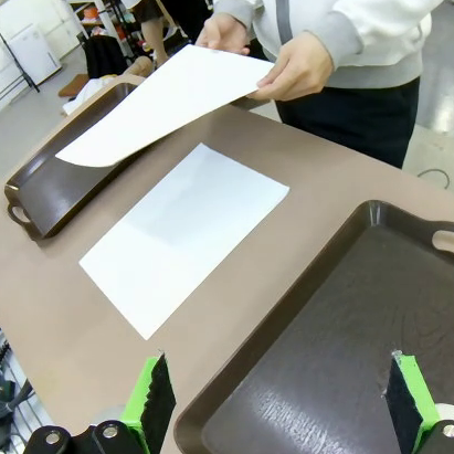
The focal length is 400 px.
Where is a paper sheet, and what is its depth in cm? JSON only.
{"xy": [173, 238], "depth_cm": 58.4}
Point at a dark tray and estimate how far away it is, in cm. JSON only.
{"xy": [292, 420], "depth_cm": 39.8}
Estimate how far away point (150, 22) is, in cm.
204.6
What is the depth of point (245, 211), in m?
0.582
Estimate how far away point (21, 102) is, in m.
3.088
